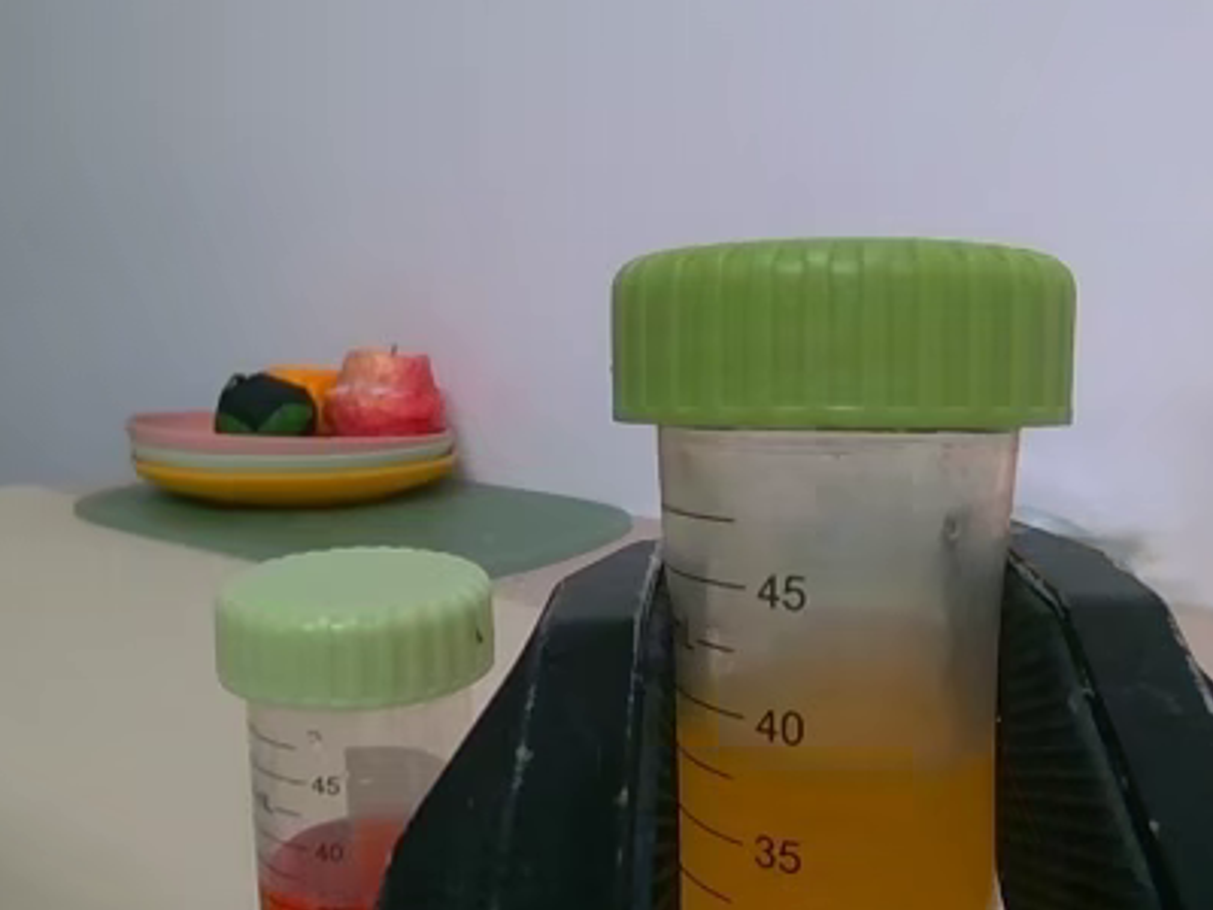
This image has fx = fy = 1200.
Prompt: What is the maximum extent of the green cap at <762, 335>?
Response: 3.3 centimeters

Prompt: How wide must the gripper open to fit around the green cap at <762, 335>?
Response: 1.2 centimeters

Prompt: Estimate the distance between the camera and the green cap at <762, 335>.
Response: 7.9 centimeters

